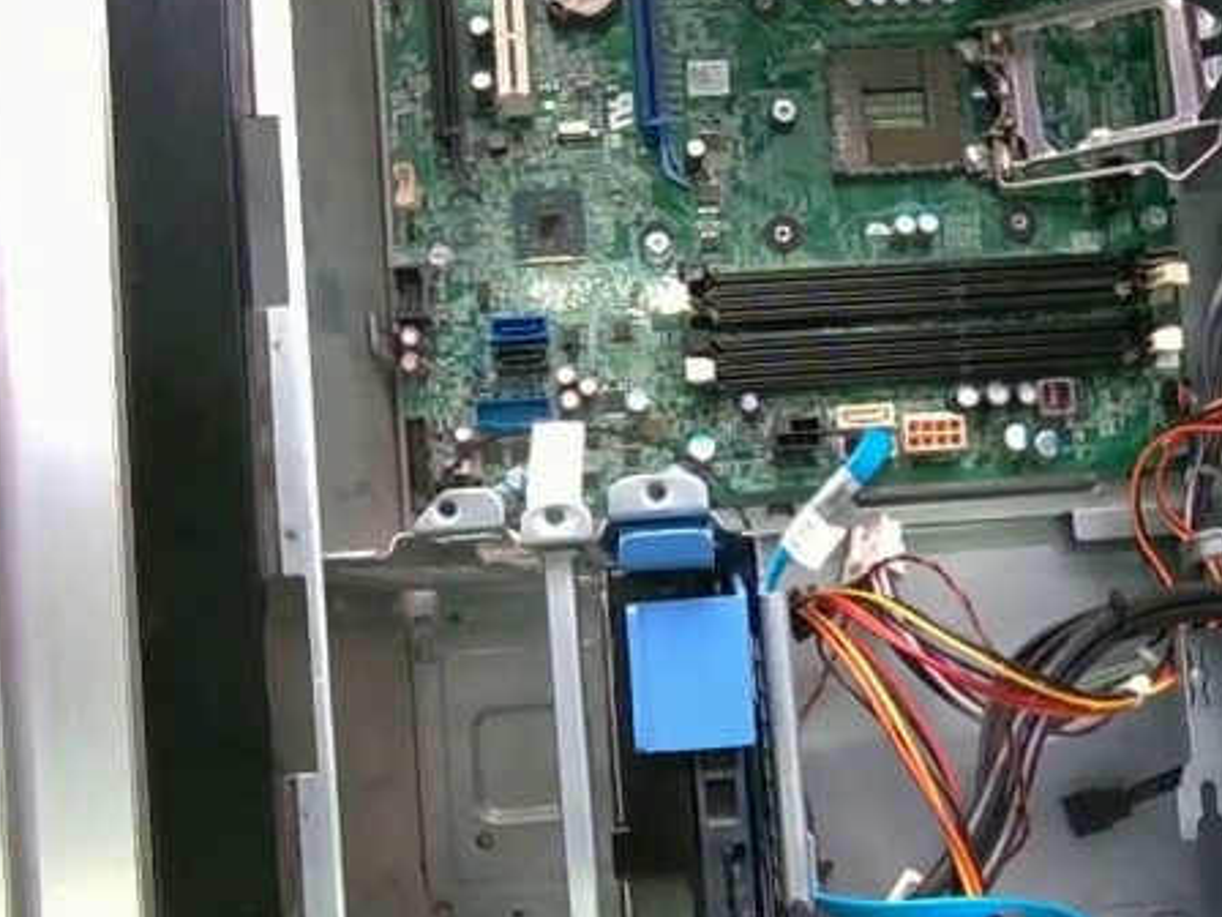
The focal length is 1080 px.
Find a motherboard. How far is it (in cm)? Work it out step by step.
Pixel: (707, 211)
Opposite edges: (391, 199), (1168, 199)
Size in the image = 1168 - 391 = 777 px
Real size ≈ 24.5 cm
Distance = focal length × real size / size in the image = 1080 × 24.5 / 777 = 34.1 cm
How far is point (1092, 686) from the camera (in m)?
0.304
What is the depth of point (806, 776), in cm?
34.2
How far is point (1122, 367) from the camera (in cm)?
33.9
